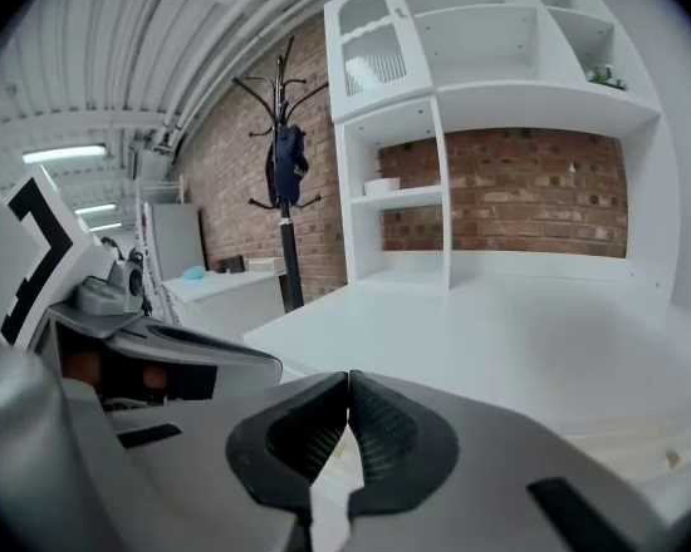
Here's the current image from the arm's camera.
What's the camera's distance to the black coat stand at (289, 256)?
I'd say 71.0 cm.

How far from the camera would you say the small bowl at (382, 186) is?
That's 54.5 cm.

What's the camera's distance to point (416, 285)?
It's about 49.7 cm away.

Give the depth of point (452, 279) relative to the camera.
It's roughly 54.2 cm from the lens.

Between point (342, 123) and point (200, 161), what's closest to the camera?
Point (342, 123) is nearer the lens.

